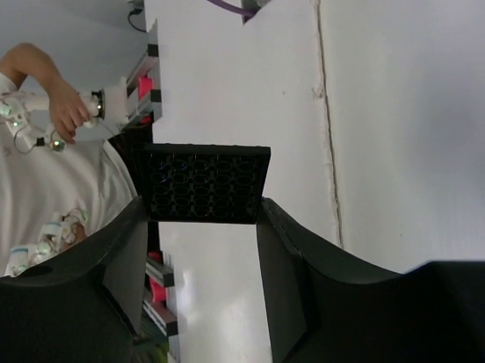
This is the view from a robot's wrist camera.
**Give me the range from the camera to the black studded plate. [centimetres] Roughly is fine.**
13 cm

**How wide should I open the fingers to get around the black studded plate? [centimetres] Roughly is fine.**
5 cm

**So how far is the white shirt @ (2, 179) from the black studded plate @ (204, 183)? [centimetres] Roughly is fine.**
93 cm

